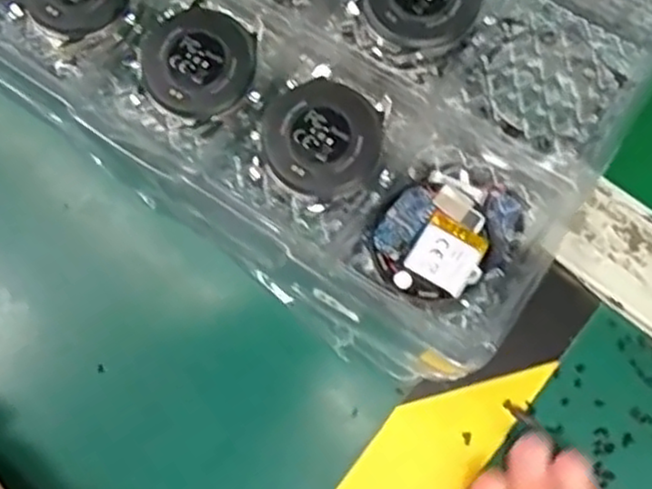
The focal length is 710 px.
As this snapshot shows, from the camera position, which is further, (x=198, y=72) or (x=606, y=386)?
(x=606, y=386)

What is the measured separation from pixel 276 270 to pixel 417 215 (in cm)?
5.6

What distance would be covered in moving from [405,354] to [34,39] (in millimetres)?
194

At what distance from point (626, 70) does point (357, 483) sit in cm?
19.0

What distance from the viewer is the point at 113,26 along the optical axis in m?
0.267

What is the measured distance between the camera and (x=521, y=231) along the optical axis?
0.272 metres

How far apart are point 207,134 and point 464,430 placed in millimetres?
154

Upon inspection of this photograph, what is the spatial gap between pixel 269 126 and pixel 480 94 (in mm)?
82

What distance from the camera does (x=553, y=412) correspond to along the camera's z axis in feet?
0.960

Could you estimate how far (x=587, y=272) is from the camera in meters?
0.297

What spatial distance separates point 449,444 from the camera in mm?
292

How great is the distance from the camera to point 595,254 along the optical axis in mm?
298

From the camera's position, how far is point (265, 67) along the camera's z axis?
26.6cm

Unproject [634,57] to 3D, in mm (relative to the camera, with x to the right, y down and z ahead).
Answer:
(116, -72, 279)

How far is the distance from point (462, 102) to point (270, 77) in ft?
0.242

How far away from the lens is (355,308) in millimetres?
260

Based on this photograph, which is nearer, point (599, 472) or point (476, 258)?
point (476, 258)

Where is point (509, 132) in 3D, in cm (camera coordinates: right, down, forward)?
(7.0, -4.4, 27.9)

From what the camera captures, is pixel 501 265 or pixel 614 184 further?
pixel 614 184

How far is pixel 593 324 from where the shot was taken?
0.295 meters

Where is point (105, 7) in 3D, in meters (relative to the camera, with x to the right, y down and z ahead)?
(-0.086, -0.093, 0.265)
